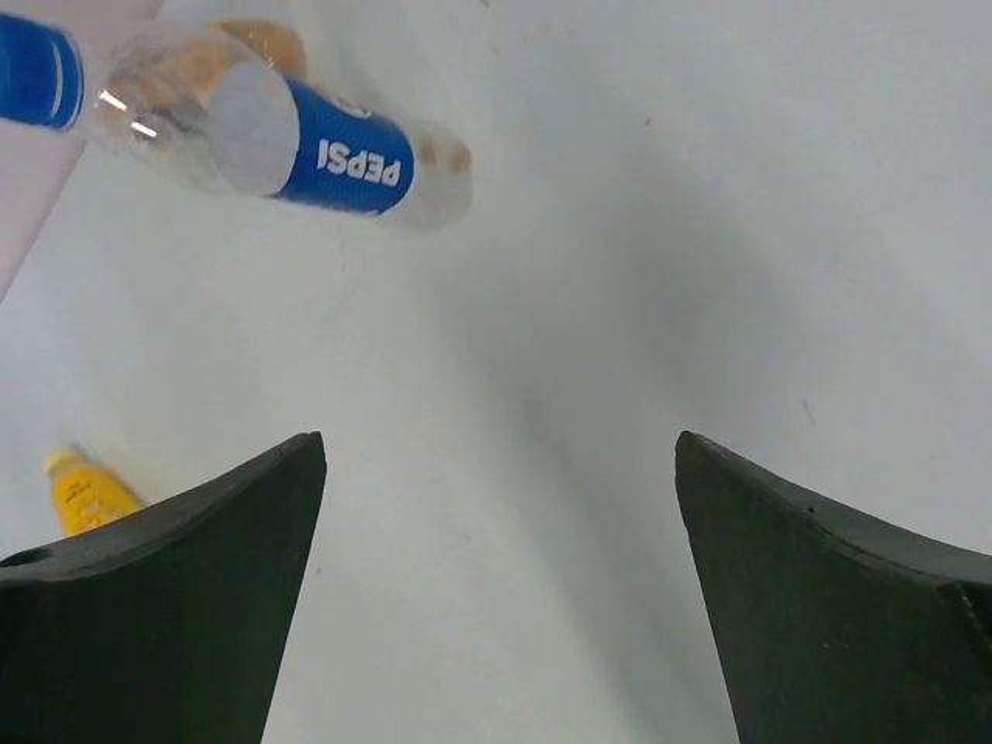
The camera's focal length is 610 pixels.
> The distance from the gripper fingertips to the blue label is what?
Around 17.7 centimetres, I'd say.
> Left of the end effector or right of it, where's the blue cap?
Left, I think.
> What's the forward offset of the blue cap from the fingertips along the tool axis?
Approx. 10.3 centimetres.
